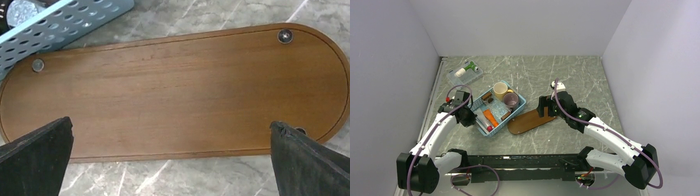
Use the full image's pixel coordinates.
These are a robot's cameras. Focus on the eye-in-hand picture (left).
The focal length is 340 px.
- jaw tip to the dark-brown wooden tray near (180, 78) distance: 13.4 centimetres
